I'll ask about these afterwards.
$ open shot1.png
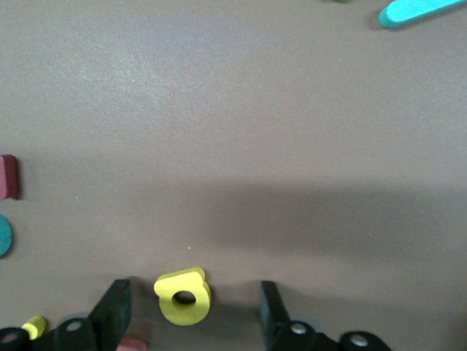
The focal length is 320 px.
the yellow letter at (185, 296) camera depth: 155 millimeters
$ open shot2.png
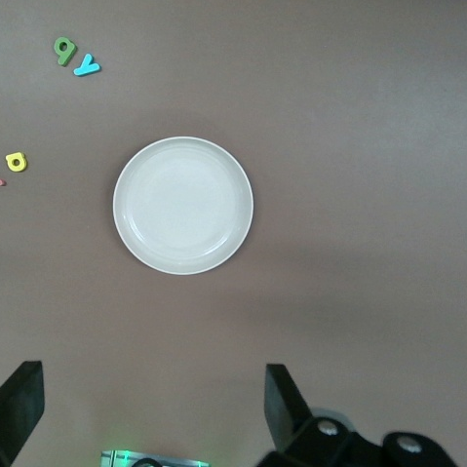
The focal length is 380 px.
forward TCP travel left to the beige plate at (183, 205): 399 millimeters
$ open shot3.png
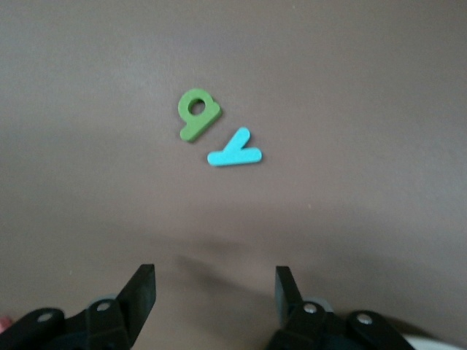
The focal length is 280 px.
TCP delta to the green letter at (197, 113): left 14 millimeters / up 98 millimeters / forward 39 millimeters
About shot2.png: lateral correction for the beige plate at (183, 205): right 16 millimeters
